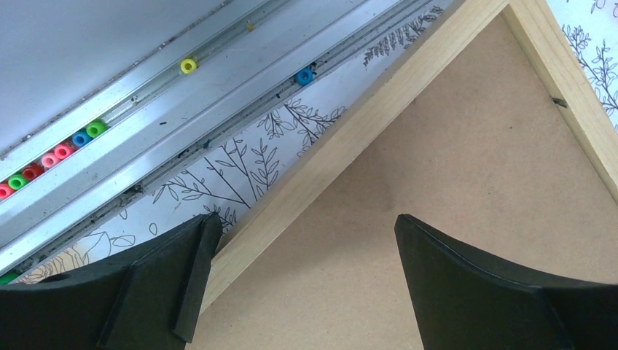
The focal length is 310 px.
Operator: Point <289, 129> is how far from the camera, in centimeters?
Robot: 14.8 cm
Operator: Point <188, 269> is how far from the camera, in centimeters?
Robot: 11.4 cm
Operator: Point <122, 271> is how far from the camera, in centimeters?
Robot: 7.8 cm
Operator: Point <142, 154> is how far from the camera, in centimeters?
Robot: 16.1 cm
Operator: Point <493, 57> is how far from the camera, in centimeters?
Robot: 15.5 cm
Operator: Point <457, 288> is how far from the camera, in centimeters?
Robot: 8.8 cm
